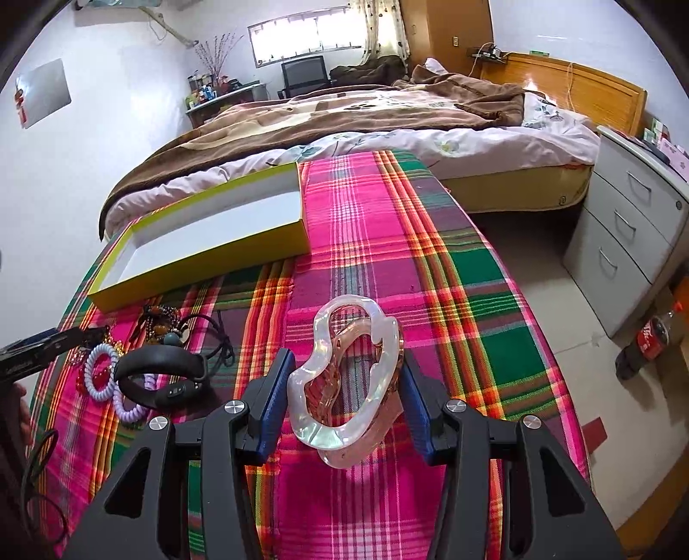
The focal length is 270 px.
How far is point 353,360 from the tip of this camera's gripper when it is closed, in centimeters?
2.6

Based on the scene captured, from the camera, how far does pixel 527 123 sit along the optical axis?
67.5 centimetres

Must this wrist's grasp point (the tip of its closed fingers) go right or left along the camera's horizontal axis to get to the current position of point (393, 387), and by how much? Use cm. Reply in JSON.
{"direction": "right", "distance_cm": 2.0}

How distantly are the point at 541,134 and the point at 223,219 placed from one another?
91.9cm

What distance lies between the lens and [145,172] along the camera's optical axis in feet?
2.24

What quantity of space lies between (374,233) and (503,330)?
0.454ft

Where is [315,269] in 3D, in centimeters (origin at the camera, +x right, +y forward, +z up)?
(-2.2, 21.3, 1.5)

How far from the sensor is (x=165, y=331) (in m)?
0.18

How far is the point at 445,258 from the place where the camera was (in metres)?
0.20

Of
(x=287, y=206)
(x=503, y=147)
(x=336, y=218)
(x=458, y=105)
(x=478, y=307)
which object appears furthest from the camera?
(x=458, y=105)

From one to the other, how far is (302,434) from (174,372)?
0.266 ft

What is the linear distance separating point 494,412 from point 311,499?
0.11 meters

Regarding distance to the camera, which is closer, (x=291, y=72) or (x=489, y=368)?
(x=489, y=368)

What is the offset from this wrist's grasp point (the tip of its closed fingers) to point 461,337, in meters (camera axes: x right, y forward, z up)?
(0.073, 0.023, 0.006)

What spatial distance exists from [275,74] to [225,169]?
7.713 ft

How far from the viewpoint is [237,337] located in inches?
7.05

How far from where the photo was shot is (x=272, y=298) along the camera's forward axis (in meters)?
0.20

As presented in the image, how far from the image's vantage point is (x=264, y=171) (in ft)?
1.00

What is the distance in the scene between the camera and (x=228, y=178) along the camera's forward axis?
623 mm

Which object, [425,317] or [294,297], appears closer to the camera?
[425,317]

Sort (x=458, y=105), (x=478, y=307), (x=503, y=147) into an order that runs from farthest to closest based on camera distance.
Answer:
(x=458, y=105)
(x=503, y=147)
(x=478, y=307)

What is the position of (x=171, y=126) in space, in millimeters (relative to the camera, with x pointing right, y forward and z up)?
(-1514, 1639, 1434)

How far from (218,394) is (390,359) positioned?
116mm

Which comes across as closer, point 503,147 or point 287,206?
point 287,206

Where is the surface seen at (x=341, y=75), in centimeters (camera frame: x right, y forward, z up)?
(-1.3, 182.1, 193.3)

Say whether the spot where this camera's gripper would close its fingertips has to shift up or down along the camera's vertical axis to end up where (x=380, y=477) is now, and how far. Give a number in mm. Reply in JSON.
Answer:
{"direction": "down", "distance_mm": 57}

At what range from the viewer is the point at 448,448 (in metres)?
0.06
